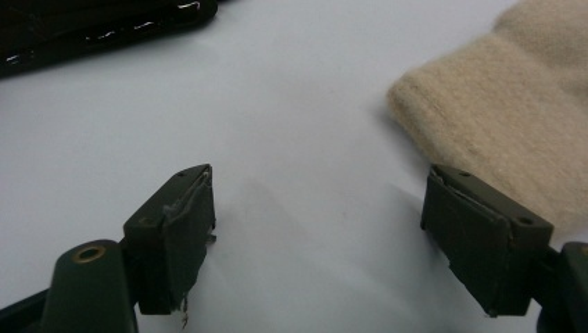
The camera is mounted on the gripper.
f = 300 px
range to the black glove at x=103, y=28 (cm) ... 14.7
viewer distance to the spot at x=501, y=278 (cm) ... 6.2
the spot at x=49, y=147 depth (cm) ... 12.5
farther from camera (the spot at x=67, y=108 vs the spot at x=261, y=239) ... spot at x=67, y=108
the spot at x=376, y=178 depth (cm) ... 11.7
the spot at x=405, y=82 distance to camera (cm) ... 11.6
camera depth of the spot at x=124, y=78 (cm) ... 14.4
